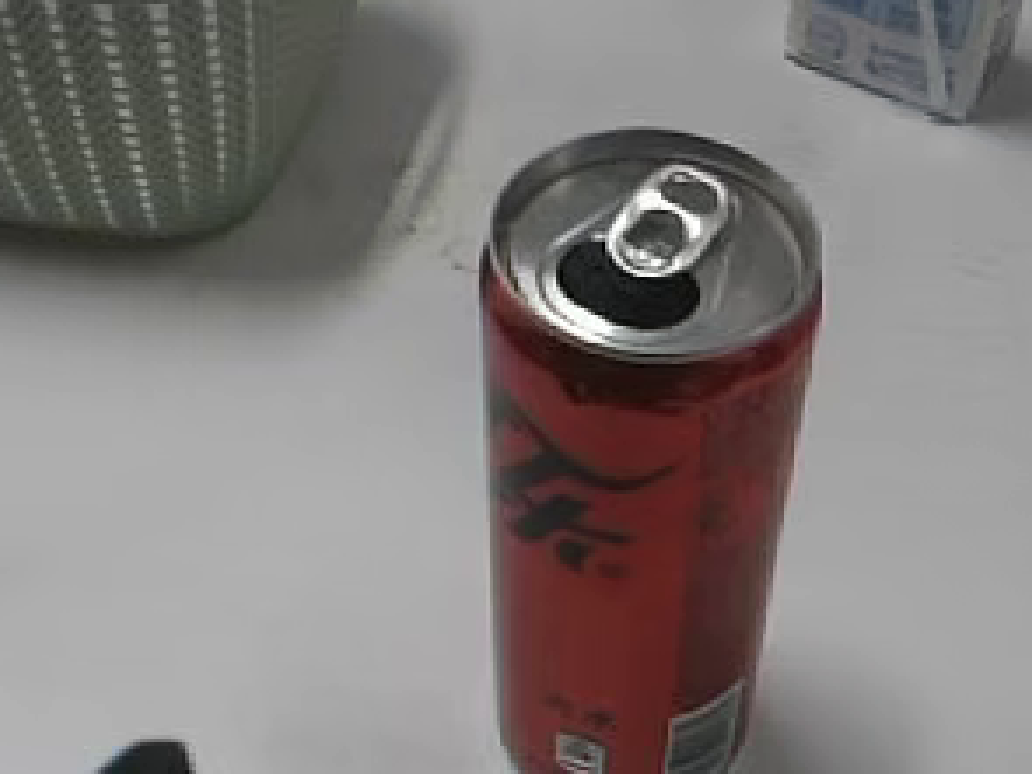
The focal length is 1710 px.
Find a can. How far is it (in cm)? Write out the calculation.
Pixel: (652, 260)
Endpoints: (491, 472), (788, 472)
Apparent size = 788 − 491 = 297 px
Real size ≈ 4.9 cm
Depth = focal length × real size ÷ apparent size = 1710 × 4.9 ÷ 297 = 28.2 cm
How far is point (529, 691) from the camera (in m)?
0.329
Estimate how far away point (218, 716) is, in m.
0.374
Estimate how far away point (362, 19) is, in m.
0.541
